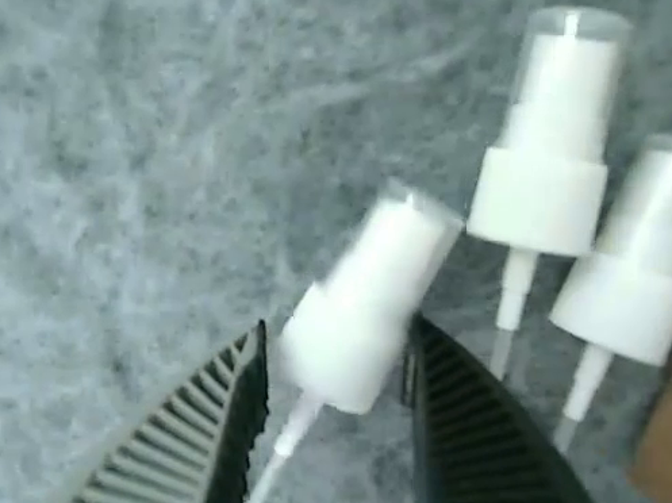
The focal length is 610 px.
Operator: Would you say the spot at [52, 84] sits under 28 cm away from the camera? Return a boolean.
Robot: true
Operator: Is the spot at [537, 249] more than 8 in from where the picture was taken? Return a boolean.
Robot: false
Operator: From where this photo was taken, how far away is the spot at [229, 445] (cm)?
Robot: 9.5 cm
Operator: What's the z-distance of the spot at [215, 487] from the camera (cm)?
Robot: 8.6 cm
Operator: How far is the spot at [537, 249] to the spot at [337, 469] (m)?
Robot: 0.067 m
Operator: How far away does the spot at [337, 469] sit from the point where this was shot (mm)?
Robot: 135 mm
